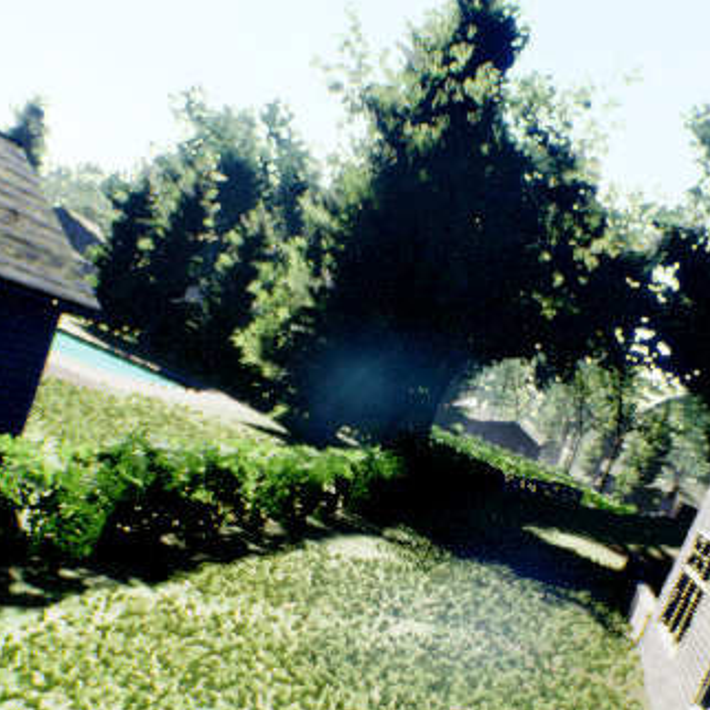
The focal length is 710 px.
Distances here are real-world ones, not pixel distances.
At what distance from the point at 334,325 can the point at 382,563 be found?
72.7ft

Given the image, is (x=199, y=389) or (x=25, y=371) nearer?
(x=25, y=371)

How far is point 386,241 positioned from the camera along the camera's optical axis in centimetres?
3484

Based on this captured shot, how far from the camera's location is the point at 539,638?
11.6m

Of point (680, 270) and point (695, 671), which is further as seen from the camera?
point (680, 270)

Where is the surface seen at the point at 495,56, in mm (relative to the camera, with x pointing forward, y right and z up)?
(37145, 6982, 13956)

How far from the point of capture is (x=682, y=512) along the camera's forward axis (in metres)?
67.4

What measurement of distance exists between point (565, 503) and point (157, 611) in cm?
4523

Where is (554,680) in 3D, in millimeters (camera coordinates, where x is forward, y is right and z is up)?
(9509, 2947, -4795)

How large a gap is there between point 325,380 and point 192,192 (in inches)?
977

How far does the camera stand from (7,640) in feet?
23.3

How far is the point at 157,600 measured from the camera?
9354 mm

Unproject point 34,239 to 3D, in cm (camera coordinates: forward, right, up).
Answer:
(1330, -545, 181)

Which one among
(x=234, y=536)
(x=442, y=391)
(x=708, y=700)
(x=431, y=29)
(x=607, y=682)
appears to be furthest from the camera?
(x=442, y=391)

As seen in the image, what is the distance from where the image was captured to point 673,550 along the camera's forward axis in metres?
33.9

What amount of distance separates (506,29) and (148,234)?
30041mm

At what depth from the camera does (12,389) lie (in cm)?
1284

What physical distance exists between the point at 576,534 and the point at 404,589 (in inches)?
893

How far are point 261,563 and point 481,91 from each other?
21690 millimetres

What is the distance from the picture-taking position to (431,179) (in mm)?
32301

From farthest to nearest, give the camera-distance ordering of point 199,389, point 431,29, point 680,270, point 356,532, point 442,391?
point 442,391 → point 680,270 → point 199,389 → point 431,29 → point 356,532

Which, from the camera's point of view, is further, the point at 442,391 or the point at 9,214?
the point at 442,391

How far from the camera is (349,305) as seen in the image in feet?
123
